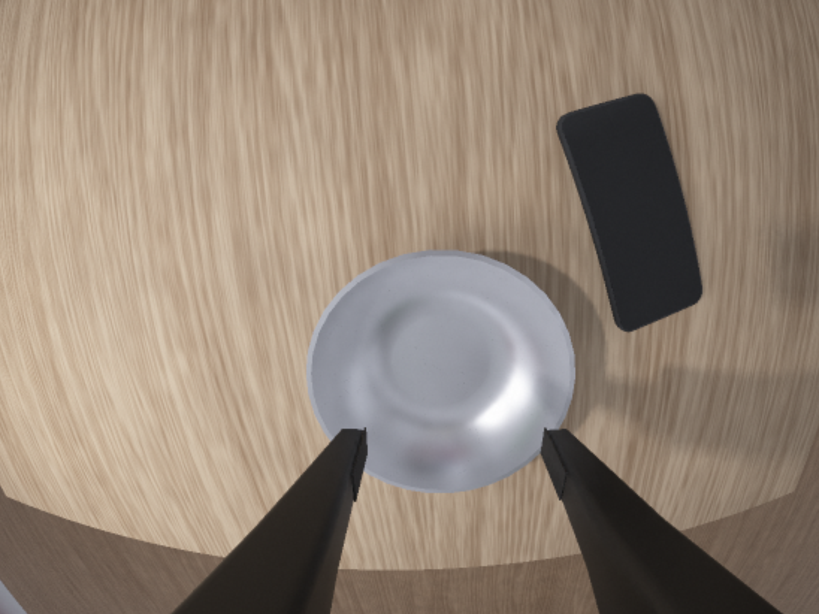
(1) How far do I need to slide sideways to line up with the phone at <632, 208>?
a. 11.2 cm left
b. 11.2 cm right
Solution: b
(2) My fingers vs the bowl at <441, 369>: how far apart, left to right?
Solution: 0.2 cm left
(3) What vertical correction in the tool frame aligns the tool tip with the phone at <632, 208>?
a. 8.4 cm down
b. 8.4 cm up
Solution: b
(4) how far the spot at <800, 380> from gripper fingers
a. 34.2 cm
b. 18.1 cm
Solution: a
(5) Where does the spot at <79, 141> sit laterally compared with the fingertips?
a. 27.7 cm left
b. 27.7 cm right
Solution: a
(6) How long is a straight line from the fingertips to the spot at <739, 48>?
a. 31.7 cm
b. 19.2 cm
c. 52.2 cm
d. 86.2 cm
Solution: a
